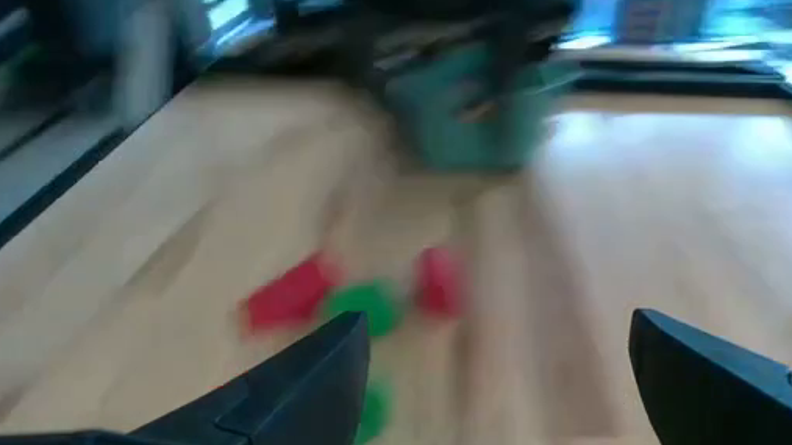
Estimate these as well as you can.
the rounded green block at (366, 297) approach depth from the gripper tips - 174 millimetres
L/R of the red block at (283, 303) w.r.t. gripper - Left
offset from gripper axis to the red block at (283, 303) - Left: 116 millimetres; down: 85 millimetres
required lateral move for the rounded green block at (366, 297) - Left
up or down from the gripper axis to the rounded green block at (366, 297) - Down
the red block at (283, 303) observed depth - 305 millimetres
